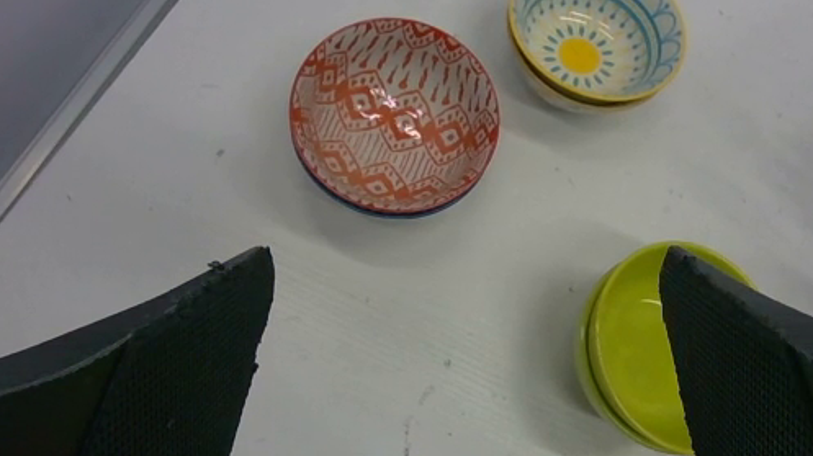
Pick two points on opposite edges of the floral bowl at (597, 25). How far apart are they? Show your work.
Actual size ~ 12.3 cm
Edge pixels: (509, 27), (682, 27)
Size in the image = 682 - 509 = 173 px
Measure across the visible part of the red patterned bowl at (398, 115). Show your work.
Actual size ~ 11.8 cm
Edge pixels: (290, 116), (499, 116)
Size in the image = 499 - 290 = 209 px
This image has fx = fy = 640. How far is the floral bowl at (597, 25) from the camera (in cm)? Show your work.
Depth = focal length * actual size / size in the image = 640 * 12.3 / 173 = 45.5 cm
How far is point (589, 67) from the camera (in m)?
0.47
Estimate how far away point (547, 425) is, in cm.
38.6
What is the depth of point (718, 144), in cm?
49.6
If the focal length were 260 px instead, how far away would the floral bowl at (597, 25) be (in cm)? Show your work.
Depth = focal length * actual size / size in the image = 260 * 12.3 / 173 = 18.5 cm
